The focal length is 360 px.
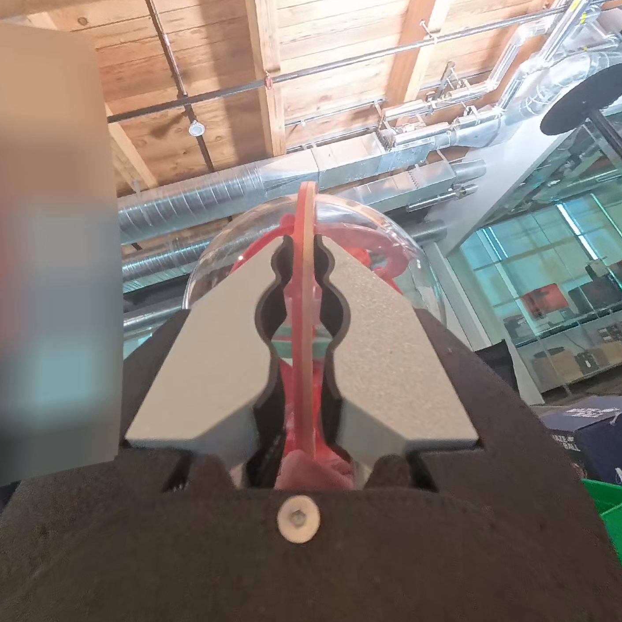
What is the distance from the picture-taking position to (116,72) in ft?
7.375

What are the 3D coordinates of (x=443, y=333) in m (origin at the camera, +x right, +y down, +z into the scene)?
(0.032, 0.004, 0.089)

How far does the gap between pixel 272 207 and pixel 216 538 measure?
0.143 meters

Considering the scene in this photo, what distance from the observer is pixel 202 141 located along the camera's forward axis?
9.915 ft

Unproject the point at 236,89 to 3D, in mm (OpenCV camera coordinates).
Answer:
(-510, -1481, 2177)

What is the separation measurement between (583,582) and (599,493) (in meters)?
0.661

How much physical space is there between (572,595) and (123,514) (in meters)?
0.058

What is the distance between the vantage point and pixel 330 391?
0.245 ft

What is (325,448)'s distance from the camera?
0.471 ft

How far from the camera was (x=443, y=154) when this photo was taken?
13.178 feet

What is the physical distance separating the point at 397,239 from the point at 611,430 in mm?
633

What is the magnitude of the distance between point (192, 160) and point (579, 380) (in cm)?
551.5

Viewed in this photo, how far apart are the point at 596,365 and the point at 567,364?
0.400 metres

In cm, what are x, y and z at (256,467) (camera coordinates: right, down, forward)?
(-1.9, 5.2, 12.7)

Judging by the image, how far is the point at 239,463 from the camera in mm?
77

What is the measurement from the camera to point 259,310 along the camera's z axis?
9.3cm

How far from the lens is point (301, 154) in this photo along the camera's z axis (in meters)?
3.081

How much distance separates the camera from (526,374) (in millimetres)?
5210
